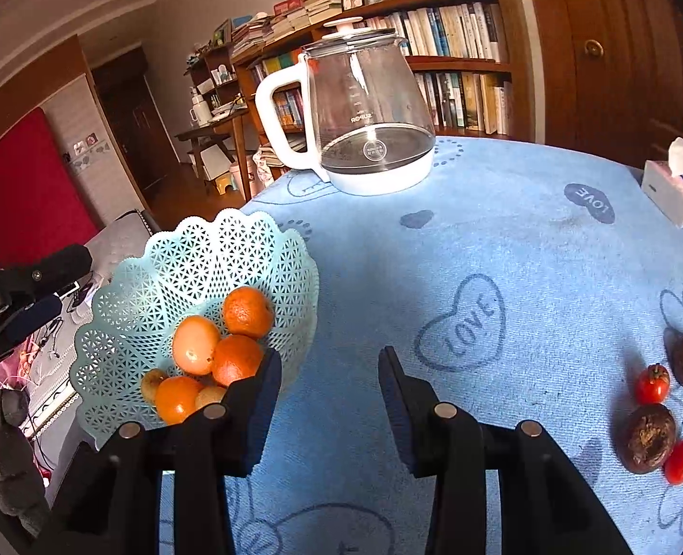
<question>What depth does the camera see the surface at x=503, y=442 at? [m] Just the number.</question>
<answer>0.067</answer>
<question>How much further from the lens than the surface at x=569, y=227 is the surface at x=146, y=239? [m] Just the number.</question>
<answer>1.138</answer>
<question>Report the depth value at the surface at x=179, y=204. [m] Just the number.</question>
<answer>2.903</answer>
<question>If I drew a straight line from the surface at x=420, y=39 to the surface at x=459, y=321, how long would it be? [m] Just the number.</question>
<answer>1.064</answer>
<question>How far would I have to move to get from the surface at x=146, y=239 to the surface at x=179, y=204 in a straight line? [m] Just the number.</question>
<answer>1.831</answer>
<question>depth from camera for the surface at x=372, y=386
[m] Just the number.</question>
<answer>0.171</answer>
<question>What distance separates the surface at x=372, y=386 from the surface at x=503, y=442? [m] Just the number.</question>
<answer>0.109</answer>
